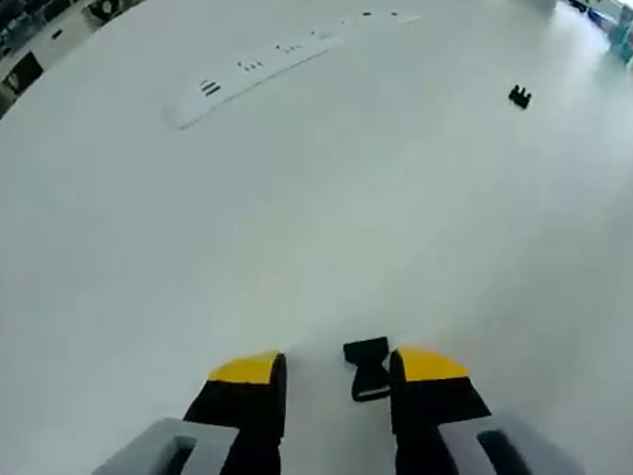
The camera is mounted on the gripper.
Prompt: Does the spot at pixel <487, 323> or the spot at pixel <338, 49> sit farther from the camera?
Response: spot at pixel <338, 49>

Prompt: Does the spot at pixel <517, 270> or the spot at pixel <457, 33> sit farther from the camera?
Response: spot at pixel <457, 33>

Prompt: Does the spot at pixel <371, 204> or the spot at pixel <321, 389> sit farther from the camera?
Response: spot at pixel <371, 204>

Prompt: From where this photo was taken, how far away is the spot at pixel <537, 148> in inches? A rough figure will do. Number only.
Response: 7

